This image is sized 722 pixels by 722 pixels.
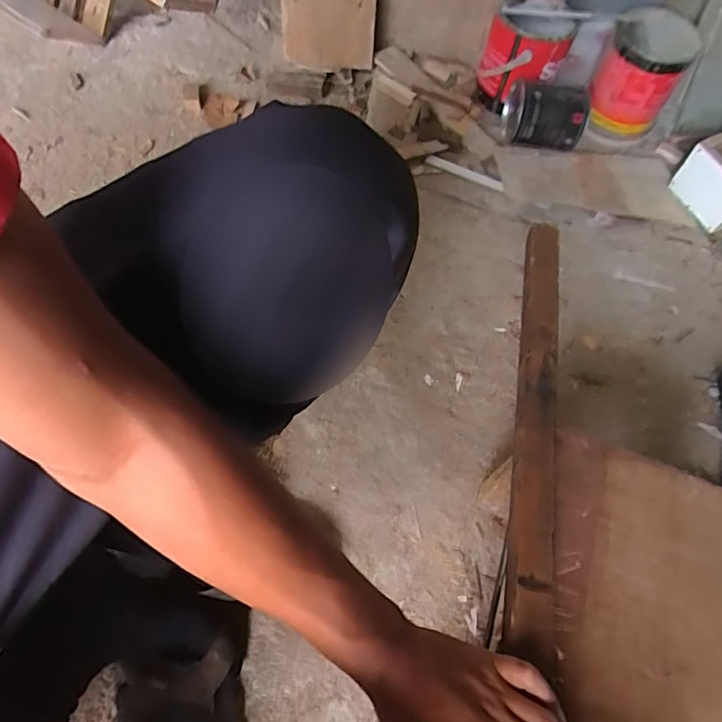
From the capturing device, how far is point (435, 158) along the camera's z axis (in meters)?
0.952

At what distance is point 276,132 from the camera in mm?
301

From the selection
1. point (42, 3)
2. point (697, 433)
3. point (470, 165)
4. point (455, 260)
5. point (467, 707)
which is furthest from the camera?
point (42, 3)

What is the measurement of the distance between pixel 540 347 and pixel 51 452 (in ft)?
1.380

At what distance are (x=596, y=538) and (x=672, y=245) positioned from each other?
0.695 metres

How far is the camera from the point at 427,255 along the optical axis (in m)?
0.863

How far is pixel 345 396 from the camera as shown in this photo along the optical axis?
2.358ft

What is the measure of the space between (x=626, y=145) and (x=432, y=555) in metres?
0.921

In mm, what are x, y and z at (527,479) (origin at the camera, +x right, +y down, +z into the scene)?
(139, 99, 454)

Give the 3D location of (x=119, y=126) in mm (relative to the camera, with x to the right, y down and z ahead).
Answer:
(-444, -431, 1000)

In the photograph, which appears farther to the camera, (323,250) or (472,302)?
(472,302)

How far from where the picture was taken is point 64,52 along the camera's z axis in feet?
3.564

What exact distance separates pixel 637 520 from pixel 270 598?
32.5cm

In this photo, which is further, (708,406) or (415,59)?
(415,59)

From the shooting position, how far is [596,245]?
3.056 ft

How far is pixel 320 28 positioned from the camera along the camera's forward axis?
108.0cm

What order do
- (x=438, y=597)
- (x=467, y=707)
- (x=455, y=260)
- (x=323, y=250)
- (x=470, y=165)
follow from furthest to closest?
(x=470, y=165) > (x=455, y=260) > (x=438, y=597) > (x=467, y=707) > (x=323, y=250)

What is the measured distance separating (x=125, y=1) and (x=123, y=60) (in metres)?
0.188

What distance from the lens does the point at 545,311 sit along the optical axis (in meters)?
0.543

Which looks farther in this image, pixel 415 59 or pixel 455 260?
pixel 415 59

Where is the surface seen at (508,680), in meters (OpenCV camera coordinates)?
(0.100, 0.216, 0.368)

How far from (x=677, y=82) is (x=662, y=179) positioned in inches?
6.88

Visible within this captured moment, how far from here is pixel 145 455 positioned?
25.4 centimetres
